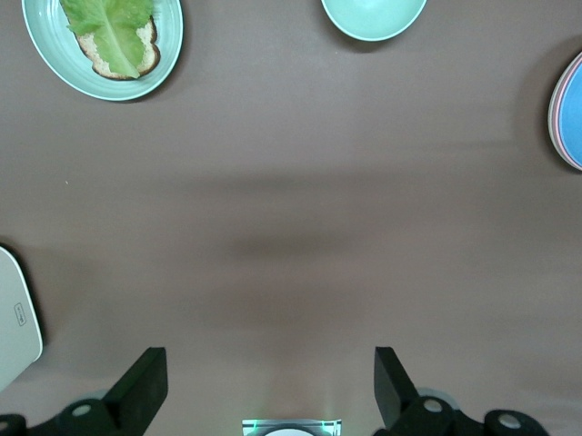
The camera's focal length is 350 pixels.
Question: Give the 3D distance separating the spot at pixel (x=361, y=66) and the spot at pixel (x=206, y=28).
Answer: 21.8 cm

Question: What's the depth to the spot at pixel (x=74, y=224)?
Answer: 55.7 cm

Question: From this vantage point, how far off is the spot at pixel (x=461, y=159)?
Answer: 53.2 cm

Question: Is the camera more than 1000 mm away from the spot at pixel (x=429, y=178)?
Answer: no

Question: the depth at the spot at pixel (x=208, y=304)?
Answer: 60.3 cm

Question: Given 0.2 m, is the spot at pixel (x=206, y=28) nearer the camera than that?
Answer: no

